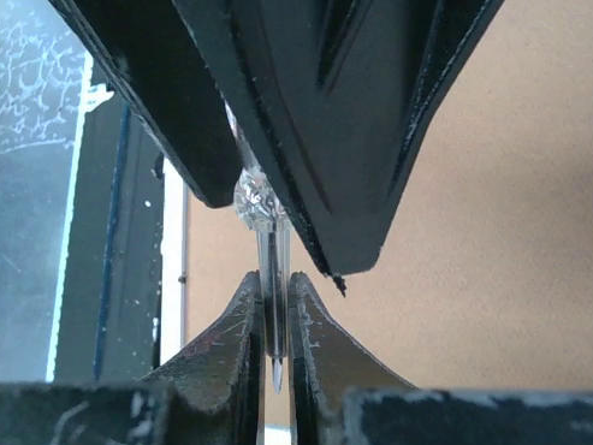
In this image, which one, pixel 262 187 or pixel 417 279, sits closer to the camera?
pixel 262 187

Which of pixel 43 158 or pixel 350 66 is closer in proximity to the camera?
pixel 350 66

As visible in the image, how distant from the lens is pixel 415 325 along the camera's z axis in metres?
0.270

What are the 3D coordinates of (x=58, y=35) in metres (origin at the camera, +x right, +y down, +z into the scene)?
(-0.236, -0.185, 0.507)

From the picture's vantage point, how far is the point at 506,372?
9.61 inches

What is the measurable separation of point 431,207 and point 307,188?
0.210 m

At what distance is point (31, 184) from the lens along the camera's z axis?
1.641ft

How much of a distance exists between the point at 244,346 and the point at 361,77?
0.167ft

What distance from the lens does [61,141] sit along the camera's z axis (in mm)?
483

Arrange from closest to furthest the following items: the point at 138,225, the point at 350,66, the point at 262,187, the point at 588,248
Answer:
the point at 350,66
the point at 262,187
the point at 588,248
the point at 138,225

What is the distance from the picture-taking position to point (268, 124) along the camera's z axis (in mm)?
66

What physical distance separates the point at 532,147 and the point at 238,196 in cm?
19.5

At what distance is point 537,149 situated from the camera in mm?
249

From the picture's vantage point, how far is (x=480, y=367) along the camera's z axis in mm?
251

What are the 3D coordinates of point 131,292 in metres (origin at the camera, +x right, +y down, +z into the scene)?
(-0.131, 0.056, 0.414)

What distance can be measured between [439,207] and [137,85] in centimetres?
20.8

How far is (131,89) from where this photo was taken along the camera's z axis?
9.0cm

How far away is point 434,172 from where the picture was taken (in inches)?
10.82

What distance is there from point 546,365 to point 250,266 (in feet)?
0.577

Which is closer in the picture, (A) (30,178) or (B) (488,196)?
(B) (488,196)

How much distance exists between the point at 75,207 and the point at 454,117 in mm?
340

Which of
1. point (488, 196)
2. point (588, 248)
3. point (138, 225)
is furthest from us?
point (138, 225)

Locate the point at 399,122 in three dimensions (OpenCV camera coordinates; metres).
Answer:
(0.017, -0.016, 0.083)
